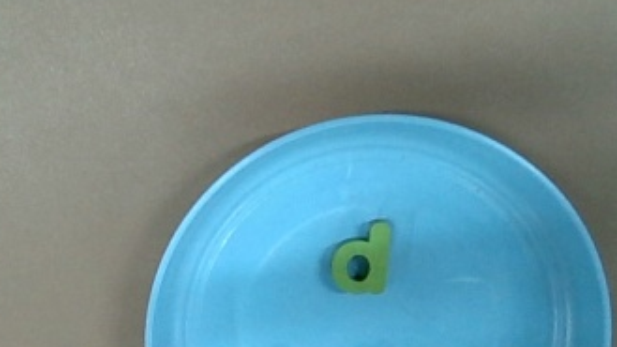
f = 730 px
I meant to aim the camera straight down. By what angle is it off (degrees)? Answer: 8
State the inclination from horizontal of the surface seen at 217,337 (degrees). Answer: 11
